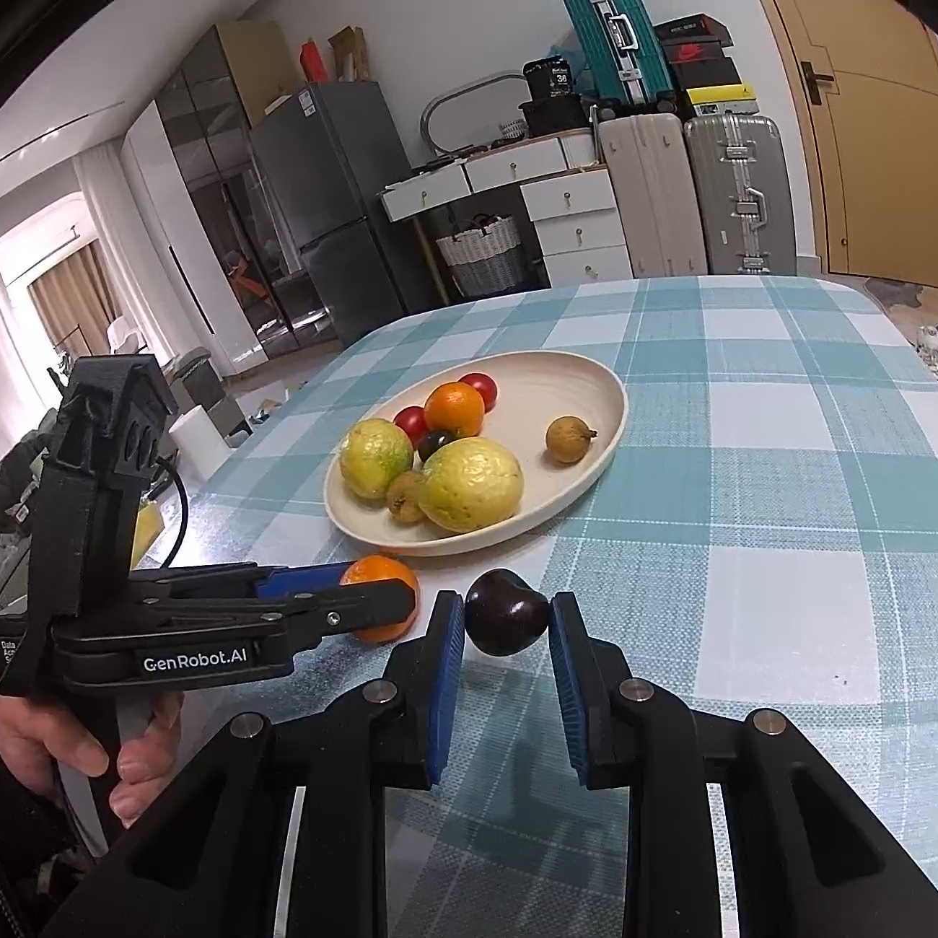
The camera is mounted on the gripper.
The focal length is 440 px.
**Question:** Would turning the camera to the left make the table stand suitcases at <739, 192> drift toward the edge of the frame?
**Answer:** yes

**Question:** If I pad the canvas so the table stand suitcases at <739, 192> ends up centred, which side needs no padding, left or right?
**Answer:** left

